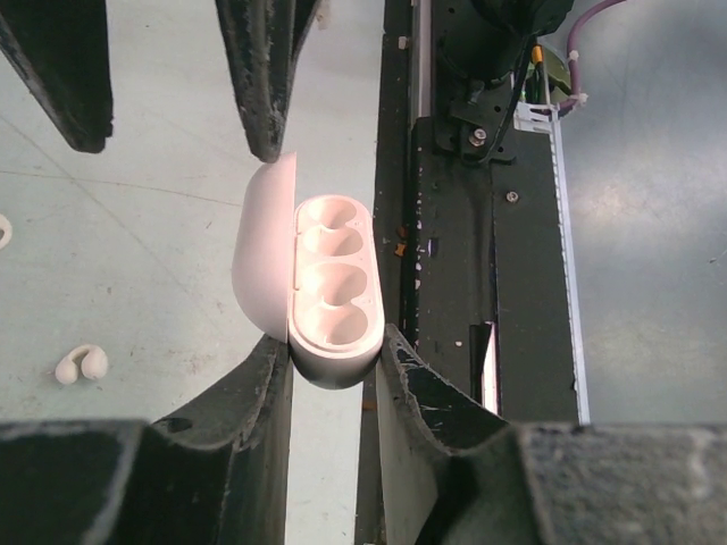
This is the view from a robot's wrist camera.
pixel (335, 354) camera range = 0.114 m.
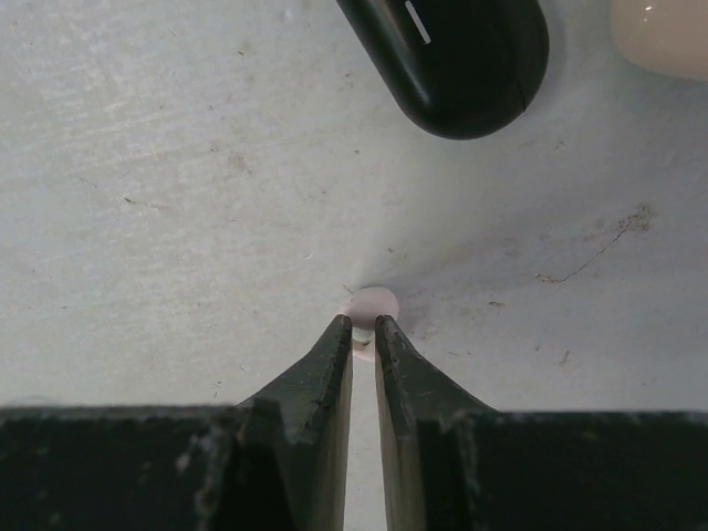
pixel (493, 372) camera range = 0.177 m.
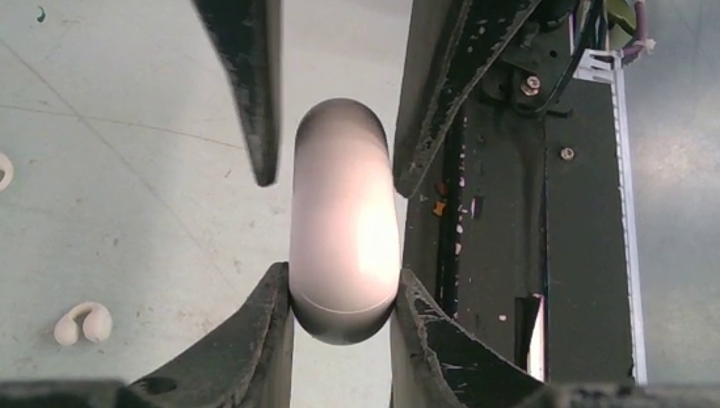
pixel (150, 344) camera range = 0.301 m.
